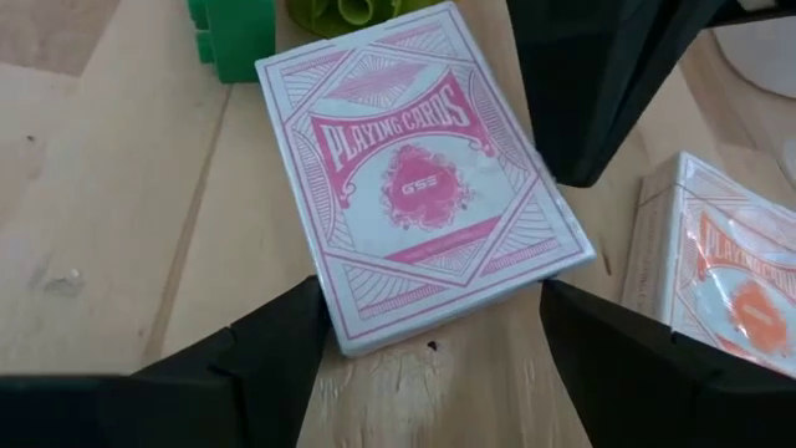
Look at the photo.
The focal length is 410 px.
Shift needed to aim at the pink-and-white card pack at pixel column 423, row 187, excluding any forward motion in inches? left 0.2, up 1.1
how far till the fingertips are even with the pink-and-white card pack at pixel column 423, row 187
Answer in inches. Leave out the unit. 0.4
